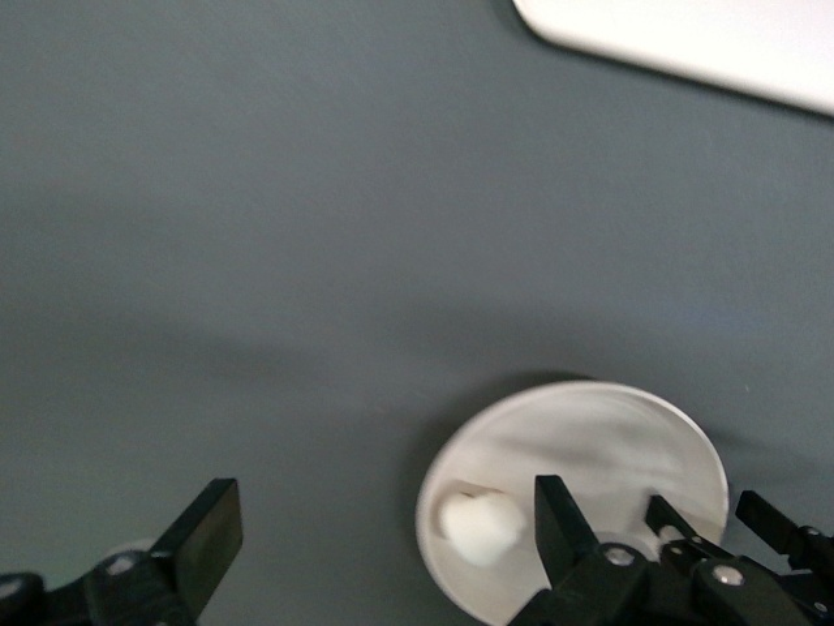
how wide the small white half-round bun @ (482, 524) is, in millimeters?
50mm.
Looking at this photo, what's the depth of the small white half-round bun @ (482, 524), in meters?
0.34m.
